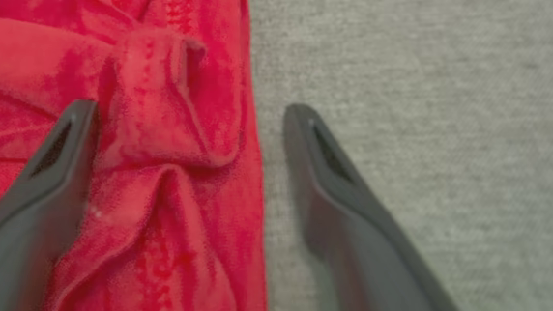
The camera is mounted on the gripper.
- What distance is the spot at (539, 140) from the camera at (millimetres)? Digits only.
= 107
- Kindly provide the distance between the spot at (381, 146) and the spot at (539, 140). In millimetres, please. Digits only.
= 33
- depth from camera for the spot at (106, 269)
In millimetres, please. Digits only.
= 83
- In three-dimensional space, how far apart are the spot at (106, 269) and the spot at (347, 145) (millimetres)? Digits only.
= 54
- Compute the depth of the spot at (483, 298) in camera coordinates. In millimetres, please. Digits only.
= 93
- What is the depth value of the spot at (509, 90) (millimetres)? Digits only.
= 112
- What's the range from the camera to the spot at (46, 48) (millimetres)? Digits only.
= 95
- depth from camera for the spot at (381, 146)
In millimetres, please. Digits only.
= 103
